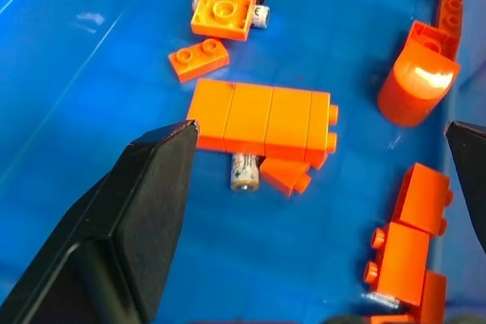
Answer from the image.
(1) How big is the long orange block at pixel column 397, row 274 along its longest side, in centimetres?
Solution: approximately 2.9 centimetres
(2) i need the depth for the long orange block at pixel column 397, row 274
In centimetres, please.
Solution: approximately 15.4 centimetres
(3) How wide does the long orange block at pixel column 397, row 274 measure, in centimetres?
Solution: approximately 2.0 centimetres
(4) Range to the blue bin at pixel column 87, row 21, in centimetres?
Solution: approximately 19.7 centimetres
